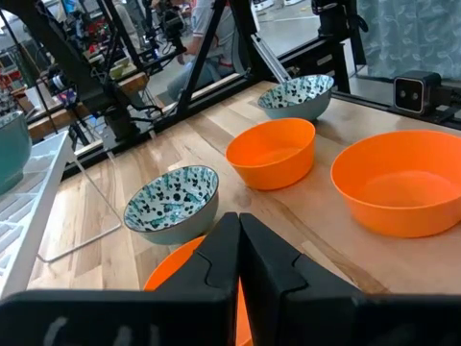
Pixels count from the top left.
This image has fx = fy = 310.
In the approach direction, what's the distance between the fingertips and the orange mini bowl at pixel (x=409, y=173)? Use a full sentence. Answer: Only counting the approach direction, the orange mini bowl at pixel (x=409, y=173) is forward of the fingertip plane by 0.212 metres.
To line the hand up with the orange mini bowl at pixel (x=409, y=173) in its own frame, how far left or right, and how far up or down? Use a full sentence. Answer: To line the gripper up with the orange mini bowl at pixel (x=409, y=173) in its own frame, it should move 0.195 metres to the right and 0.054 metres down.
